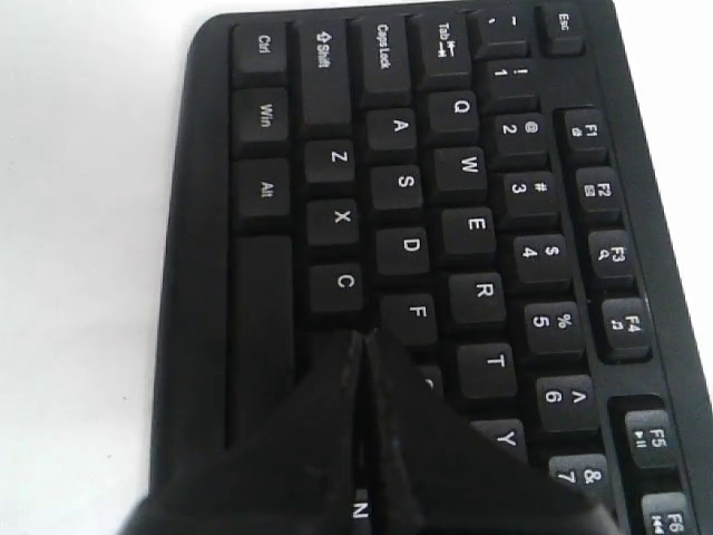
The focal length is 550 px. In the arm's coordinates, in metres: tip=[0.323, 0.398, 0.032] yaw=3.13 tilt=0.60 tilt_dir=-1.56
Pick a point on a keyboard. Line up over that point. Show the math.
Keyboard: at (427, 172)
Going straight down, the gripper lands at: (361, 396)
Error right in the picture ≈ 0.019 m
Error up in the picture ≈ 0.063 m
Picture right, in the arm's axes = (cos(yaw), sin(yaw)) = (cos(3.13), sin(3.13)) = (-1.000, 0.012)
Picture up, in the arm's axes = (-sin(yaw), cos(yaw)) = (-0.012, -1.000)
Move = error right · picture right + error up · picture up = 0.019 · (-1.000, 0.012) + 0.063 · (-0.012, -1.000) = (-0.020, -0.063) m
Goal = tip + move = (0.323, 0.398) + (-0.020, -0.063) = (0.303, 0.335) m
Distance to move = √((-0.020)² + (-0.063)²) = 0.066 m
Lined up to begin with (within 0.02 m)? 0.066 ≥ 0.02, so no
